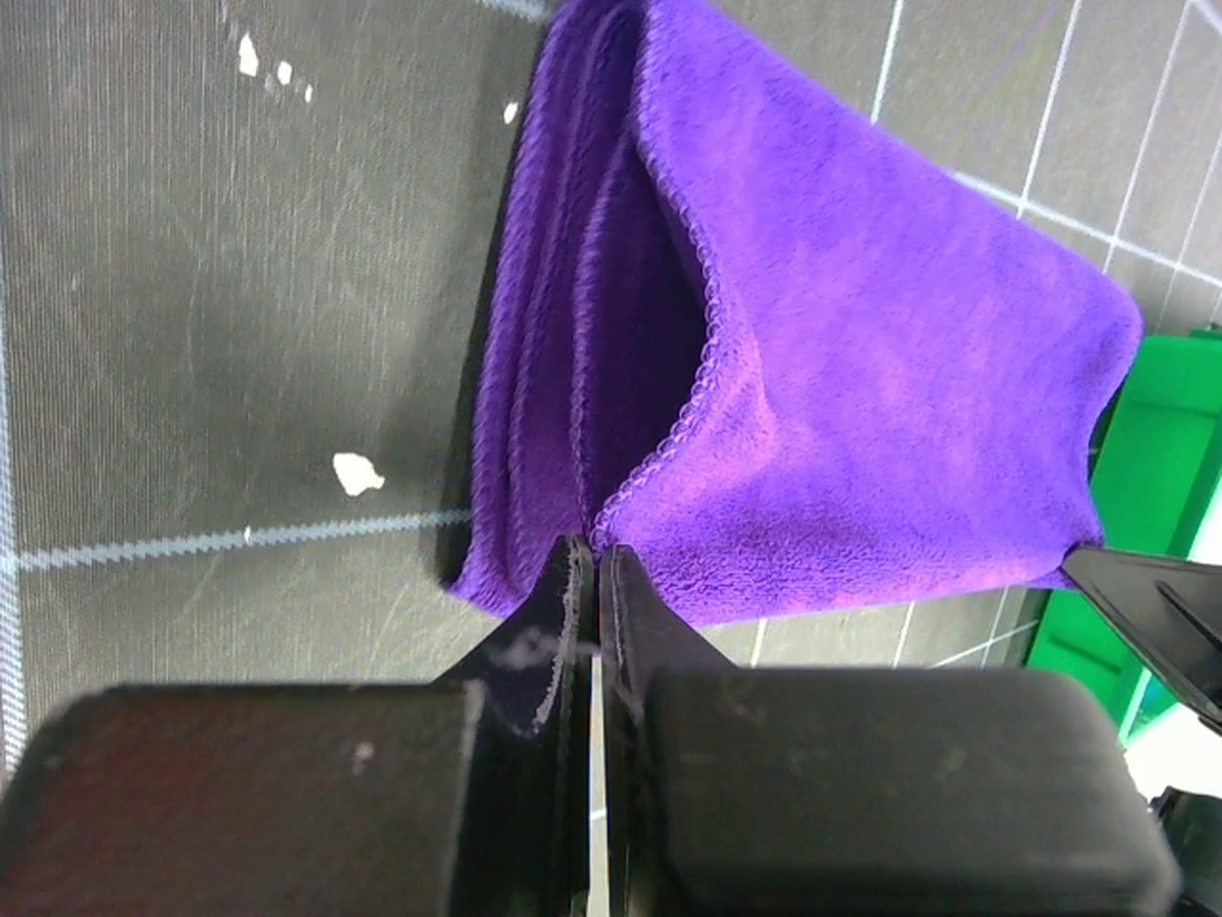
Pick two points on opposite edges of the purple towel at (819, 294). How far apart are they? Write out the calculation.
Physical span ≈ 14.1 cm
Edges: (769, 614), (849, 108)
Apparent span = √((849 − 769)² + (614 − 108)²) = 512 px
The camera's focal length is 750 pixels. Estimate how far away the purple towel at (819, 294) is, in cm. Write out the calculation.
Distance = focal length × physical span ÷ apparent span = 750 × 14.1 ÷ 512 = 20.7 cm
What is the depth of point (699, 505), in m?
0.184
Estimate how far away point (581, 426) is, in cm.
17.1
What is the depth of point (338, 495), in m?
0.155
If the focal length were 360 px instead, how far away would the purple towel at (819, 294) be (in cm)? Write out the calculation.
Distance = focal length × physical span ÷ apparent span = 360 × 14.1 ÷ 512 = 9.9 cm
